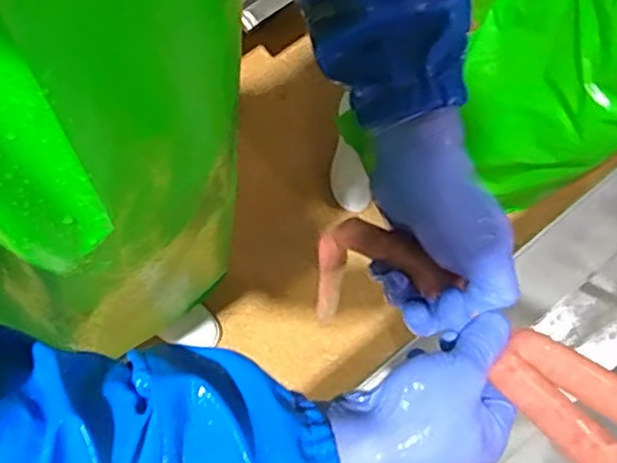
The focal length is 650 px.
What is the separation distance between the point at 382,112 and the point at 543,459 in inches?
21.85

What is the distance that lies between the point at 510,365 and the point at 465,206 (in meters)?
0.098

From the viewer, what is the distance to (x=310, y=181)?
4.833ft

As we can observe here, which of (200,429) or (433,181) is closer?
(200,429)

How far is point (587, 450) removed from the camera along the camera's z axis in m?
0.361

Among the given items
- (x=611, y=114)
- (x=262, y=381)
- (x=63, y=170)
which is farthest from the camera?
(x=611, y=114)

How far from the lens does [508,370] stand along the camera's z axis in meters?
0.395

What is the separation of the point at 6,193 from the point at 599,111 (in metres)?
0.884

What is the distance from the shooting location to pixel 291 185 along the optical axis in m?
1.479

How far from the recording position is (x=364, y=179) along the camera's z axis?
1.344 metres

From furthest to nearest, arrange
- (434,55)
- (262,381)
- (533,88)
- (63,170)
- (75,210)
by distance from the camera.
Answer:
(533,88) → (434,55) → (262,381) → (75,210) → (63,170)

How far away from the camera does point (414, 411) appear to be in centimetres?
34.2

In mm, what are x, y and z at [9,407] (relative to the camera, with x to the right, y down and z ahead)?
(-124, 73, 254)

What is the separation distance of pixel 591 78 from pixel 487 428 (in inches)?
27.46

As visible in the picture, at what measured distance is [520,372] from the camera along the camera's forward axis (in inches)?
15.42

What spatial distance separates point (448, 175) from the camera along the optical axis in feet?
1.259

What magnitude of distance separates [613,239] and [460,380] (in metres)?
0.497

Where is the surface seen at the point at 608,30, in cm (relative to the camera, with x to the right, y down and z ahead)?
(37.3, -25.3, 88.0)

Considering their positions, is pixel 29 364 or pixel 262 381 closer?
pixel 29 364

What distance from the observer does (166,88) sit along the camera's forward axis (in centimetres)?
32.6

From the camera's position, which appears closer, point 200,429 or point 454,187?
point 200,429

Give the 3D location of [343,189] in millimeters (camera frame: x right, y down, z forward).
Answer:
(68, -89, 1386)

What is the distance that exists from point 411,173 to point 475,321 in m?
0.097
